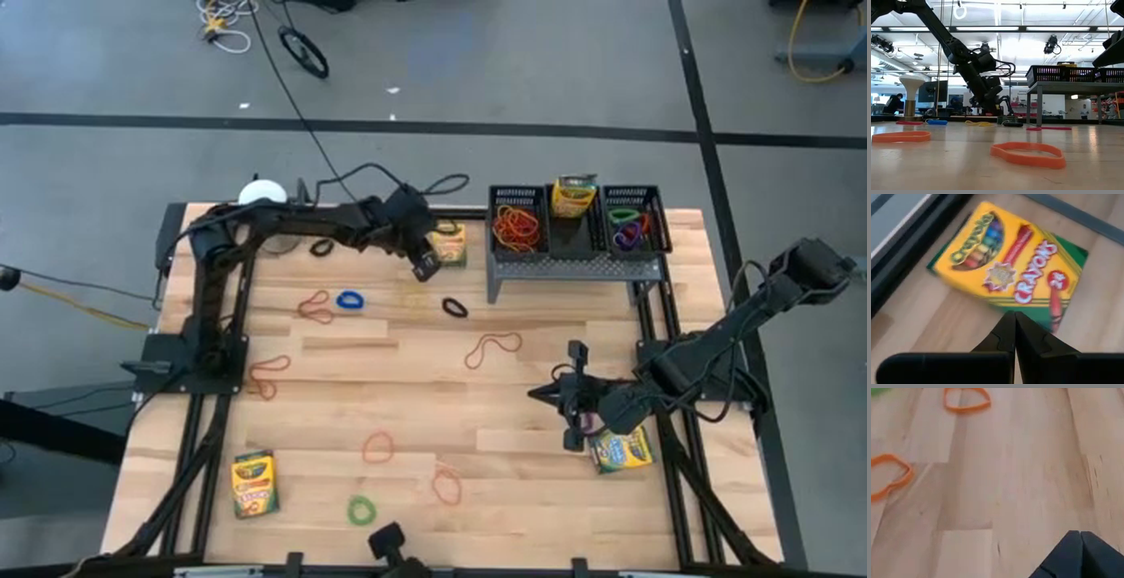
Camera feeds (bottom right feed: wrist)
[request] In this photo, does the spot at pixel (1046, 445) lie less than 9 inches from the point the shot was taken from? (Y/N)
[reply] N.
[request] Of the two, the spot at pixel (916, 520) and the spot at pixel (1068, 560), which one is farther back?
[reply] The spot at pixel (916, 520).
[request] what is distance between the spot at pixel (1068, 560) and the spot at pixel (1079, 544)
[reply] 0.6 inches.
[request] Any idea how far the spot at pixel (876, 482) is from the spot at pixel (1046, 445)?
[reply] 6.6 inches.
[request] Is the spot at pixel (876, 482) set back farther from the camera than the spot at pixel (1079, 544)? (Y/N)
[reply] Y.
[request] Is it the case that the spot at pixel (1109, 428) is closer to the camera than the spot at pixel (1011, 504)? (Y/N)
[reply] N.
